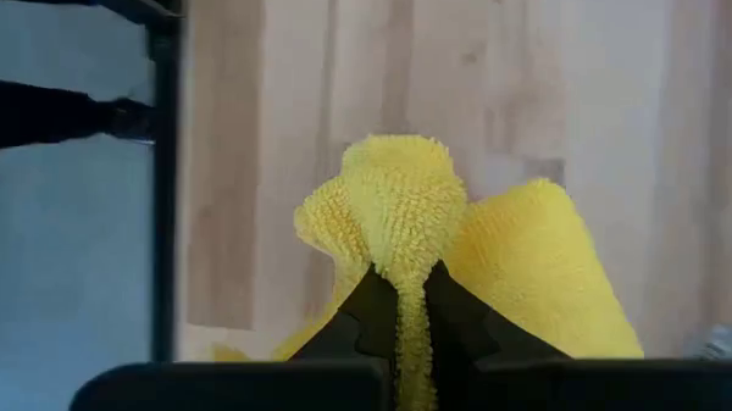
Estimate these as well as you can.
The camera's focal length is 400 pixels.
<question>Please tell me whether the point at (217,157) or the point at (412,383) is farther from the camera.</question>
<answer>the point at (217,157)</answer>
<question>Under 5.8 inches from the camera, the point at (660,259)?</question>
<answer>no</answer>
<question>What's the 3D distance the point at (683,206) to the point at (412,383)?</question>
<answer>roughly 8.8 inches</answer>
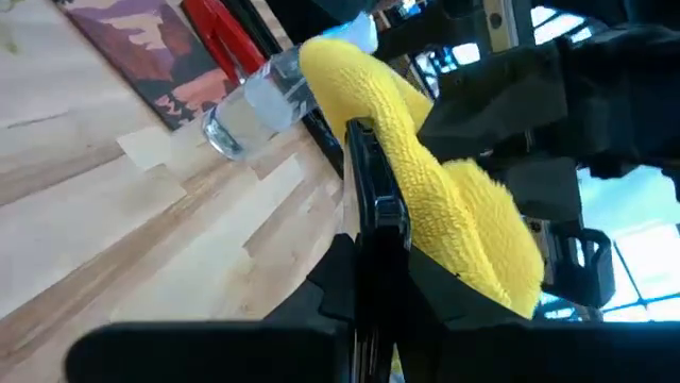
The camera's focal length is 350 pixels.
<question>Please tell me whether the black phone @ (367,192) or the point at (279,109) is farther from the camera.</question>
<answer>the point at (279,109)</answer>
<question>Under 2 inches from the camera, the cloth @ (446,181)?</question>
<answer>no</answer>
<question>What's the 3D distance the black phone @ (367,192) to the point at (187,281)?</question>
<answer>roughly 13.4 inches</answer>
